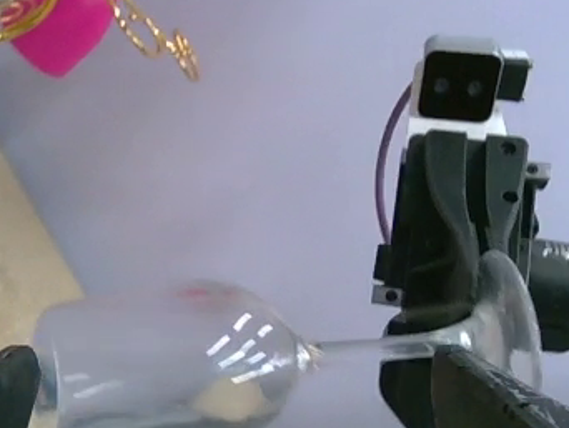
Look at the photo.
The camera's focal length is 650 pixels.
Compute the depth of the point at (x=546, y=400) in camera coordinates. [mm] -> 105
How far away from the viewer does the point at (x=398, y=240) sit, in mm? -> 357
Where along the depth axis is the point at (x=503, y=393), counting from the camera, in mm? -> 109
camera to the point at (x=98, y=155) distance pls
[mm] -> 833
